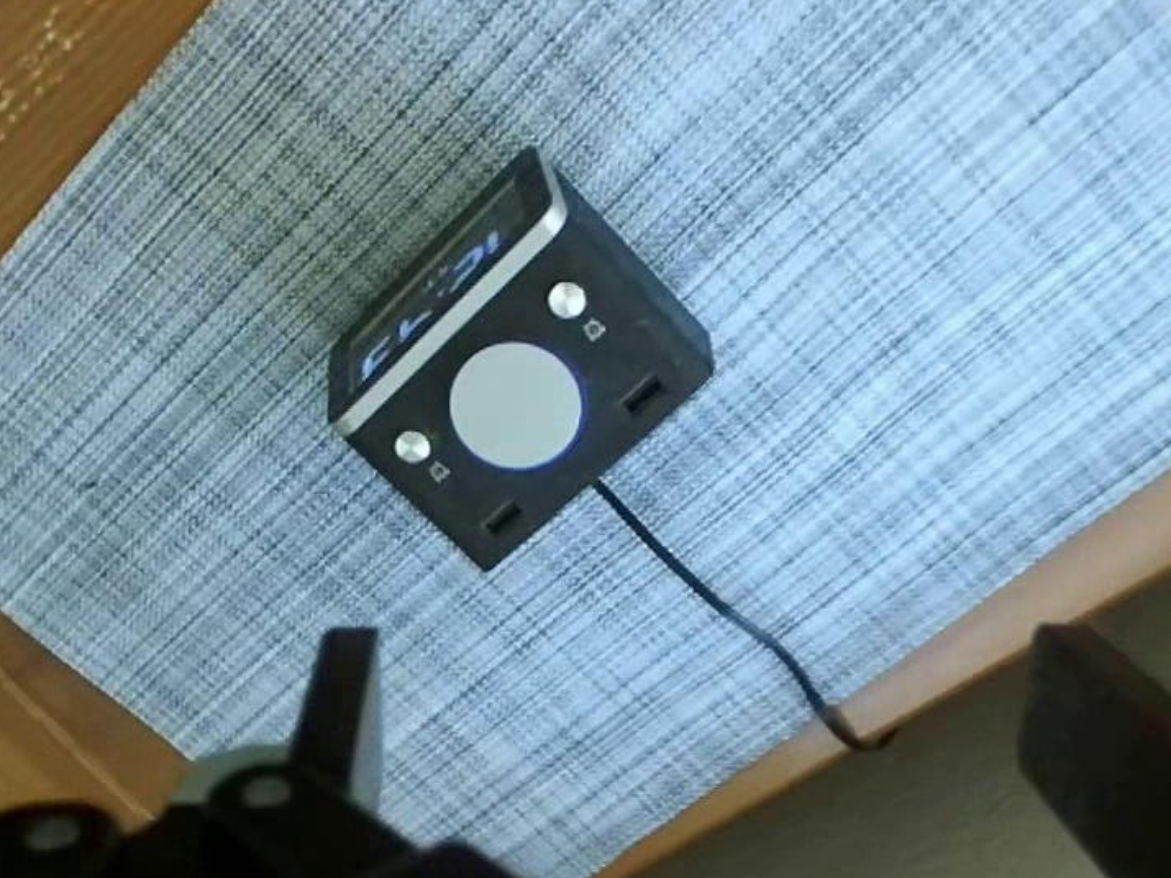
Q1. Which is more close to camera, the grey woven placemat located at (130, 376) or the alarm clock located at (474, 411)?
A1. the alarm clock

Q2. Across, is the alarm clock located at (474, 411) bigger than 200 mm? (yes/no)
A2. no

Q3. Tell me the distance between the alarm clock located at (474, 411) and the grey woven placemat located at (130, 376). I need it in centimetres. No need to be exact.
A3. Around 14 cm.

